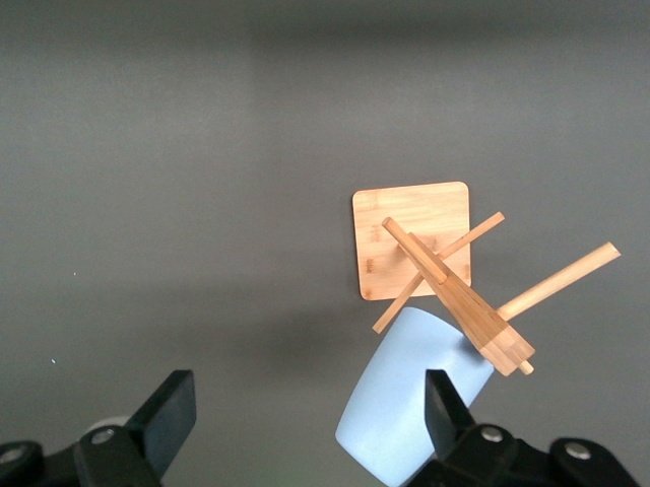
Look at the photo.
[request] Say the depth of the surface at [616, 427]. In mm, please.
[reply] Estimated at 623 mm.
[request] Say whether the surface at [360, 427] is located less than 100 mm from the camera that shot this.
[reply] No.
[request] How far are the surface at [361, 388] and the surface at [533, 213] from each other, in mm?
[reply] The distance is about 415 mm.
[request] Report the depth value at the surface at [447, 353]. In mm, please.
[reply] 260 mm, roughly.
